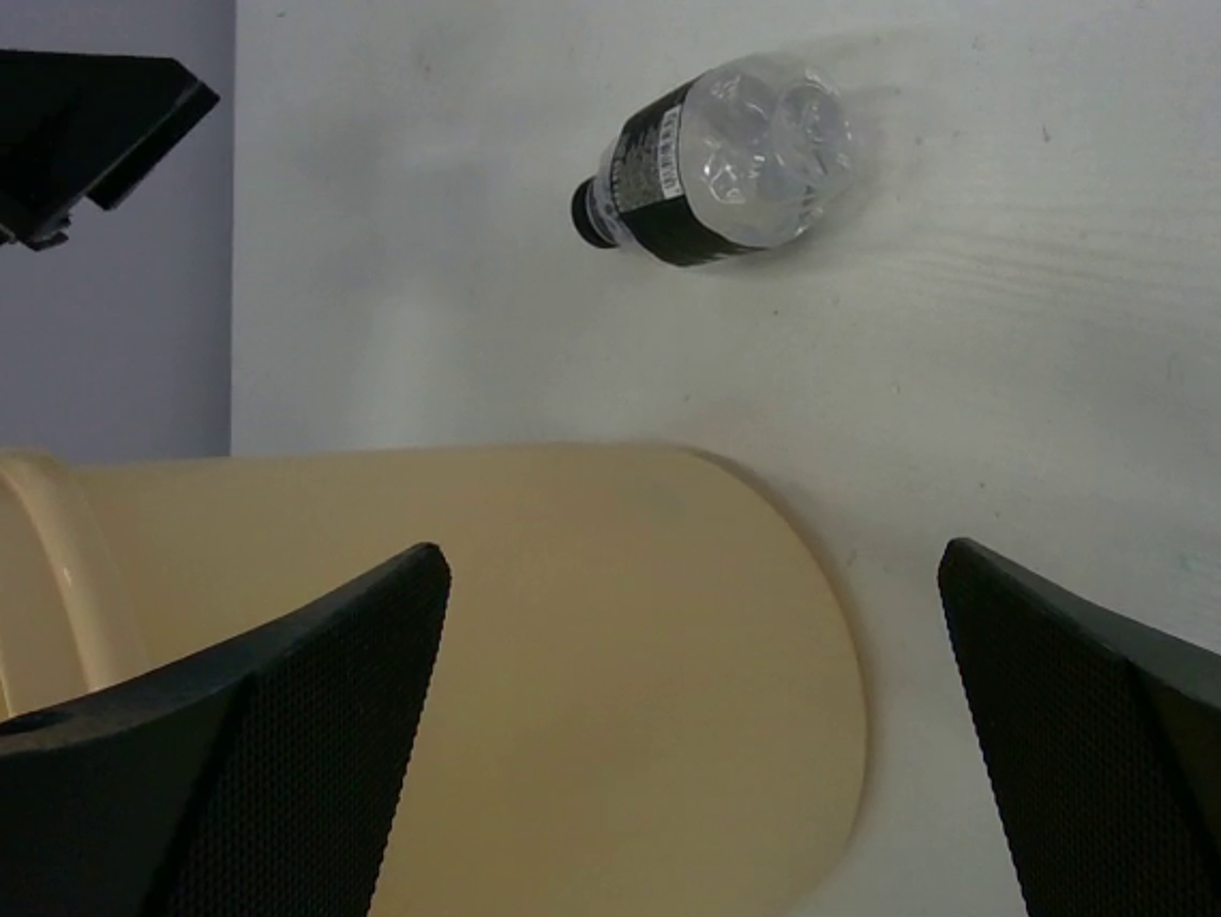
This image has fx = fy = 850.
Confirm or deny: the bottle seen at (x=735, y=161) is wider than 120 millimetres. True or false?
false
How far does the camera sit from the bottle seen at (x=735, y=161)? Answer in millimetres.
Its depth is about 264 millimetres.
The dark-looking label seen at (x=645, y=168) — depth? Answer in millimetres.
Looks like 290 millimetres.
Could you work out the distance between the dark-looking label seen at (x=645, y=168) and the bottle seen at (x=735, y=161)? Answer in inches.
I'd say 1.6 inches.
